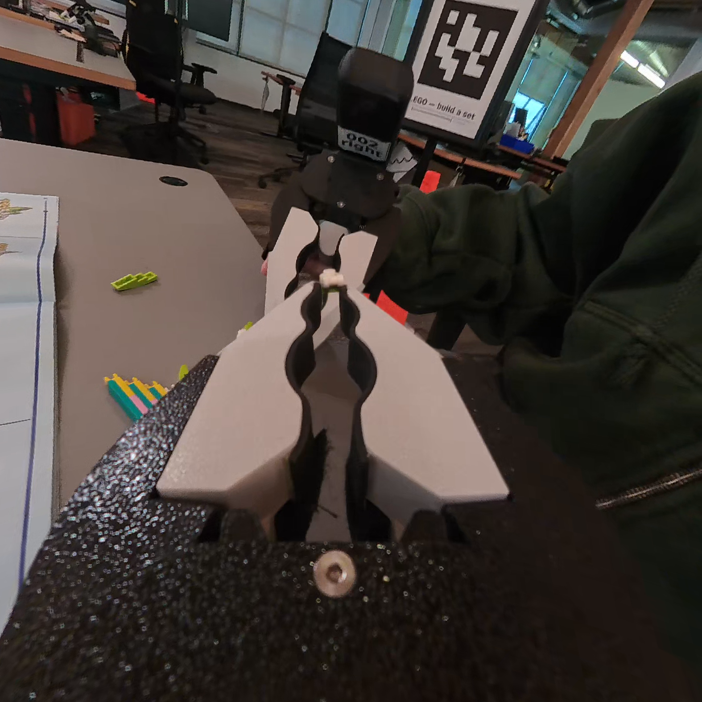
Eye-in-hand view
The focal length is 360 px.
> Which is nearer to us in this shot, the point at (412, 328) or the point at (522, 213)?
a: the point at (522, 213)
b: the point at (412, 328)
a
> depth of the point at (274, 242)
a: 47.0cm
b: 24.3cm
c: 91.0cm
b
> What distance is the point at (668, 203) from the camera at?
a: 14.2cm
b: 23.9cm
b
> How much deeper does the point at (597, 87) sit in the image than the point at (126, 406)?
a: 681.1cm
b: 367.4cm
b
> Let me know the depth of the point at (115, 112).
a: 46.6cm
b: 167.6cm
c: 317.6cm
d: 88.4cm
c
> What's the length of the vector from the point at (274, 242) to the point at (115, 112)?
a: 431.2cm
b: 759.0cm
a
